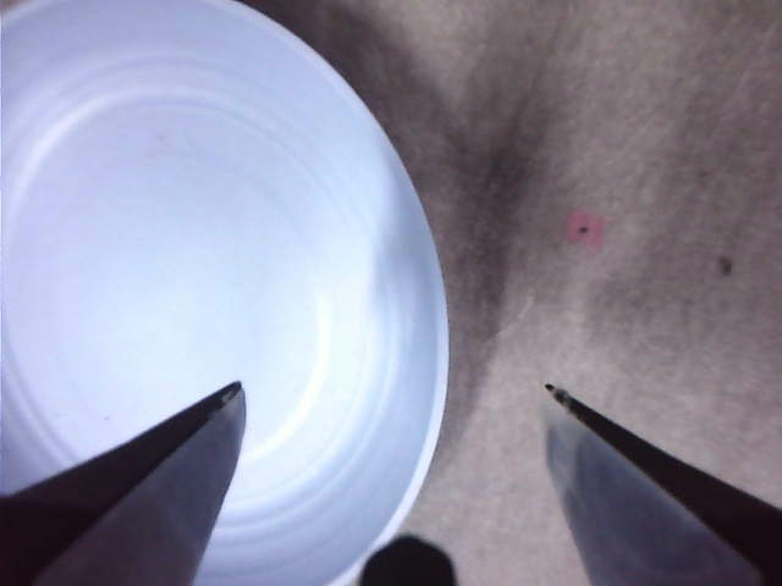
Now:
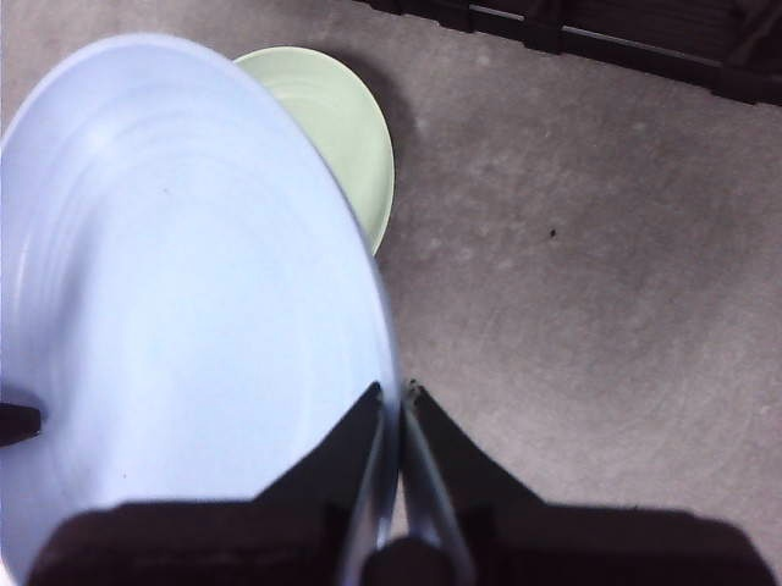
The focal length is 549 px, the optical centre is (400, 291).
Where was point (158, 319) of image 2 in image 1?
out of view
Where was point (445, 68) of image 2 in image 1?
out of view
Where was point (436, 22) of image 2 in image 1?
out of view
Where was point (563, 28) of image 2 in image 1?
out of view
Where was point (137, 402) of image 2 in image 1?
out of view
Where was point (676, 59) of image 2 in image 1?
out of view
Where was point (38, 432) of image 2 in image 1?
out of view
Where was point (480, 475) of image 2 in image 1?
on the gripper
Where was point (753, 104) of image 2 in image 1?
out of view
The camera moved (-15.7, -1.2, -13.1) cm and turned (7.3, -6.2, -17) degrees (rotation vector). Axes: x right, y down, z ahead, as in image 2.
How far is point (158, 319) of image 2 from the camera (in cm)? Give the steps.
In image 1: out of view, so can't triangulate
Estimated depth ≈ 18.9 cm
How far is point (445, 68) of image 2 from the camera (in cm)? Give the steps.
In image 1: out of view, so can't triangulate
Estimated depth ≈ 37.3 cm
